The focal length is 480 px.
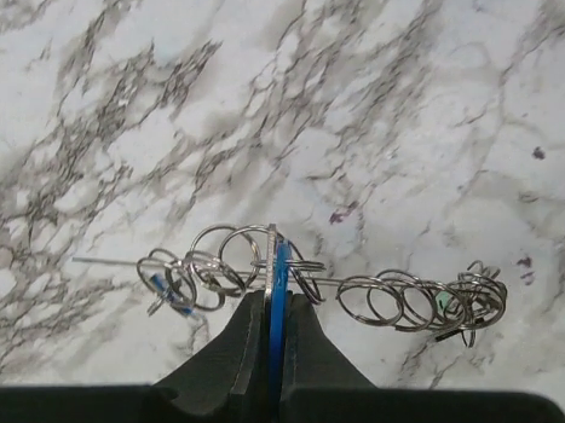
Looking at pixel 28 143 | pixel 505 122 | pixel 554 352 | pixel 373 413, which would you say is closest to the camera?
pixel 373 413

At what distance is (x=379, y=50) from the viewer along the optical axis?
367 millimetres

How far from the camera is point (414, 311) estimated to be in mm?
321

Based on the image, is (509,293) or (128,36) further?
(128,36)

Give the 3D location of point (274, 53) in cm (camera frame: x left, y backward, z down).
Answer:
(0.6, -38.0, -12.3)

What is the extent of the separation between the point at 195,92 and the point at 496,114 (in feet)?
0.75

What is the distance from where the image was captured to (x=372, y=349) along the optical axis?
0.32 metres

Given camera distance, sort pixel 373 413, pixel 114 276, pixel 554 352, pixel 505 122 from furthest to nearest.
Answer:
pixel 114 276 → pixel 505 122 → pixel 554 352 → pixel 373 413

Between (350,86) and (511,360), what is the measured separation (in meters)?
0.23

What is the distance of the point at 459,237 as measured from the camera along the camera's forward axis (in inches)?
13.00

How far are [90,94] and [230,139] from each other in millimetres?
126

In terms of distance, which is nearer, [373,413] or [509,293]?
[373,413]

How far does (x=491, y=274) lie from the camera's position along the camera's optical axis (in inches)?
12.64

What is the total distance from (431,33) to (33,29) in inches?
13.00

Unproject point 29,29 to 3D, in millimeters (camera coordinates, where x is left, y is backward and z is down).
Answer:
(215, -420, -154)

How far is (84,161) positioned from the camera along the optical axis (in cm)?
38.7

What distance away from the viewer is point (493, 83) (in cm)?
34.9

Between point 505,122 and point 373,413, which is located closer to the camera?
point 373,413

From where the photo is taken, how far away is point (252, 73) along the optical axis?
380 mm

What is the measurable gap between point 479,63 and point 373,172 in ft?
0.38

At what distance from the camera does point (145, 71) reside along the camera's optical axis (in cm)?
39.5

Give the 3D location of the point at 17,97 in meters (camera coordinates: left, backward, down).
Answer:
(0.221, -0.409, -0.095)

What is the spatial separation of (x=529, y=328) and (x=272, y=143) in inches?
8.89
